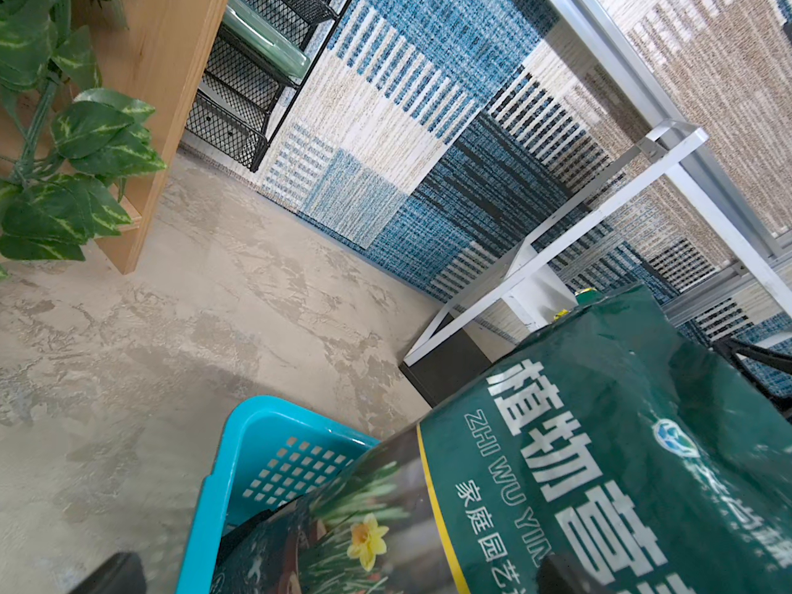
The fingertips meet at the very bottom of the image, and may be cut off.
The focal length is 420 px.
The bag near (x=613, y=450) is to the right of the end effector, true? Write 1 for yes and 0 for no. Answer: 1
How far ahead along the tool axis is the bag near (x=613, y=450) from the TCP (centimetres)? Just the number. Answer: 8.3
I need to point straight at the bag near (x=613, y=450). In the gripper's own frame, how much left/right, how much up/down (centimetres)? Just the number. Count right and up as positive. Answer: (12.0, -3.8)
